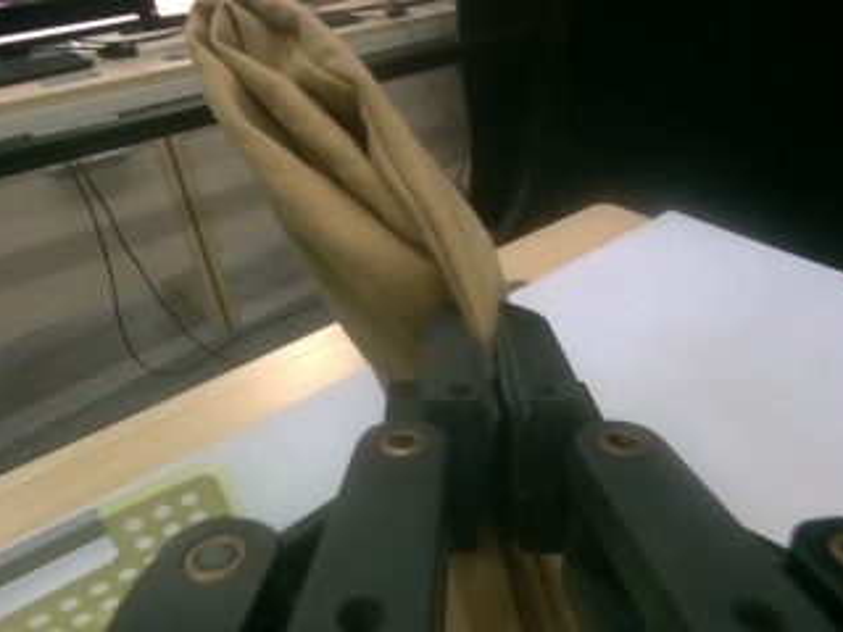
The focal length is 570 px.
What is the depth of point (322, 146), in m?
0.118
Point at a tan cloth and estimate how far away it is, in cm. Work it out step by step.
Location: (380, 222)
Edges: (276, 213), (408, 131)
Size in the image = sqrt((408 - 276)^2 + (213 - 131)^2) = 155 px
Physical size ≈ 3.2 cm
Depth = focal length * physical size / size in the image = 570 * 3.2 / 155 = 11.8 cm
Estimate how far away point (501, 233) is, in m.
1.816
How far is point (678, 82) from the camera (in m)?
1.132
